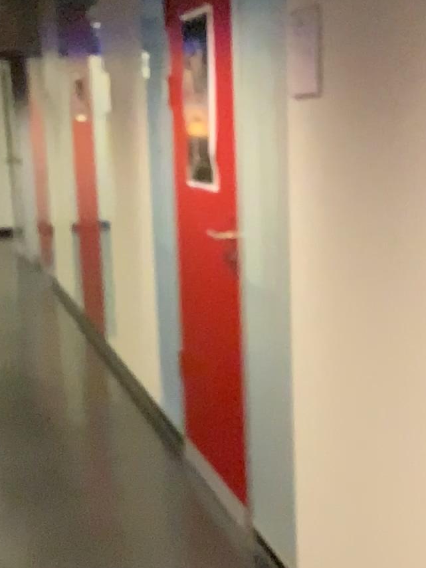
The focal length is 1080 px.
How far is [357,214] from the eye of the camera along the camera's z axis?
8.38 feet

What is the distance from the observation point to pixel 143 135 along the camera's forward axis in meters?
4.62

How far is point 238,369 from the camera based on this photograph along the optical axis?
3716 millimetres

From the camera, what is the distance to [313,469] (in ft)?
9.76

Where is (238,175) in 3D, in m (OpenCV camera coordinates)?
(0.08, -0.35, 3.49)

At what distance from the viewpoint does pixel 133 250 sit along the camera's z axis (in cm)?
483

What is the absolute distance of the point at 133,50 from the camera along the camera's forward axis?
4.74 m

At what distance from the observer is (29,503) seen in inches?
162

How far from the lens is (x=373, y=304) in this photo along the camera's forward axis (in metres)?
2.49

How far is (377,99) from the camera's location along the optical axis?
7.83 feet

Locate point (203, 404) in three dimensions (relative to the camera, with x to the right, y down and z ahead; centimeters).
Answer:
(-4, 45, 402)
